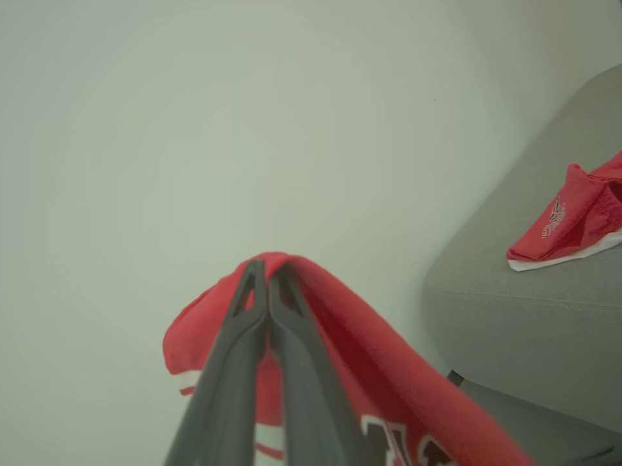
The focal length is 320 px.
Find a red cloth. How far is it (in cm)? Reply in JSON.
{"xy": [608, 202], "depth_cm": 37.6}
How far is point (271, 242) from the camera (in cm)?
56.6
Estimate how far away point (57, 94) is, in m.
0.43
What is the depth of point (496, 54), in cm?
83.2
